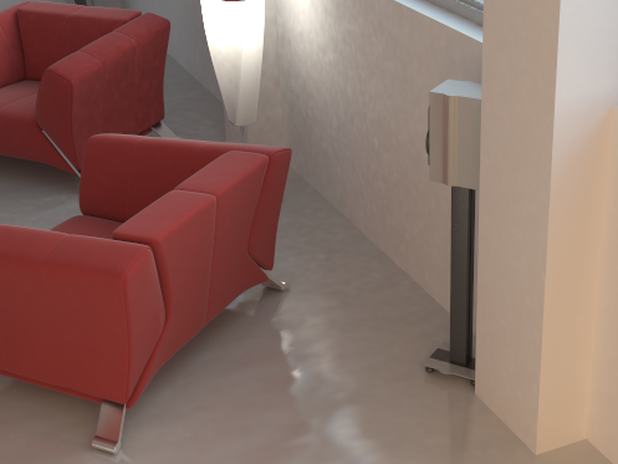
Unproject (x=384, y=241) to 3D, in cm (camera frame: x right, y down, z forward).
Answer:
(35, 5, 502)

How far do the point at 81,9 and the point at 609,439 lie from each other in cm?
409

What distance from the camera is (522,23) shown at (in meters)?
3.21

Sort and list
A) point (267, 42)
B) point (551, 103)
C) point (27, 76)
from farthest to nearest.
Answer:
point (27, 76) → point (267, 42) → point (551, 103)

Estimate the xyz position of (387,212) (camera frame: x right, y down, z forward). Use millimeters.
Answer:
(349, -89, 4925)

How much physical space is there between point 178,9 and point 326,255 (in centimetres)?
307

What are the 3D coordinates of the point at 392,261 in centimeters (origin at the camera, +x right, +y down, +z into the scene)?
(38, 13, 497)

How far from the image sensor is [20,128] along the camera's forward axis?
5792 millimetres

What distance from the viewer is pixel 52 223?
5.52 metres

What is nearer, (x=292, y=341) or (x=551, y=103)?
(x=551, y=103)

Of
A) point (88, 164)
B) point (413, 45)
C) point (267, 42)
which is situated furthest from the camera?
point (267, 42)

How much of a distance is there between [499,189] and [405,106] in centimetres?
106

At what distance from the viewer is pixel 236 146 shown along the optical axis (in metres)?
4.38

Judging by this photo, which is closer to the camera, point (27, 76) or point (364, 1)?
point (364, 1)

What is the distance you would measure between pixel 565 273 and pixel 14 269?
1.82 metres

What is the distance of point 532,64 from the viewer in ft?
10.5

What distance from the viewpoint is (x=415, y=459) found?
3.70 meters

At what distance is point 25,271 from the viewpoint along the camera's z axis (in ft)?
12.2

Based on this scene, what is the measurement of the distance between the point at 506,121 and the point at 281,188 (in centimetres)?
126

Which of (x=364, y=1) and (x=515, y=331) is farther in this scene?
(x=364, y=1)

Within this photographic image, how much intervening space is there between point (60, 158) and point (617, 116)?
3377 millimetres

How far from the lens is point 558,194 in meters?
3.28

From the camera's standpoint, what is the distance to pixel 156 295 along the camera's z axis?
376cm
